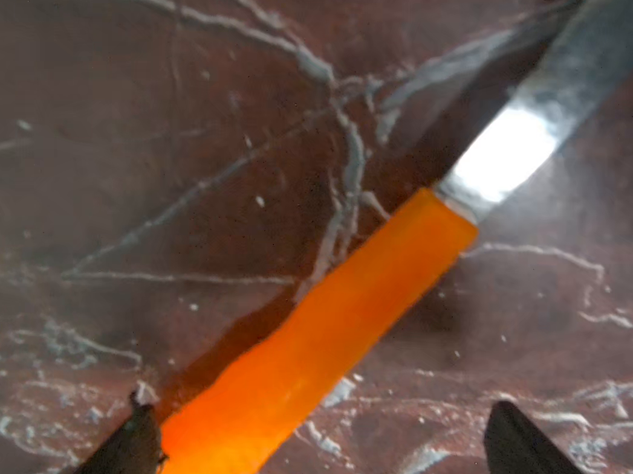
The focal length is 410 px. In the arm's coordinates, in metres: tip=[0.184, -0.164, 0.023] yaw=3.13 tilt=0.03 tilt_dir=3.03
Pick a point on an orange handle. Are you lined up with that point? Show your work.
Orange handle: pixel (230, 429)
Going straight down, the gripper lands at: (322, 373)
Error right in the image ≈ -0.020 m
Error up in the image ≈ 0.005 m (as if seen from straight overhead; perspective puts the point's pixel below the landing spot)
Image right, in the arm's axes = (cos(yaw), sin(yaw)) = (cos(3.13), sin(3.13)) = (-1.000, 0.012)
Image up, in the arm's axes = (-sin(yaw), cos(yaw)) = (-0.012, -1.000)
Move = error right · image right + error up · image up = -0.020 · (-1.000, 0.012) + 0.005 · (-0.012, -1.000) = (0.020, -0.005) m
Goal = tip + move = (0.184, -0.164) + (0.020, -0.005) = (0.204, -0.169) m
Length of the move = √(0.020² + (-0.005)²) = 0.021 m
Lined up (within 0.02 m)? 0.021 ≥ 0.02, so no
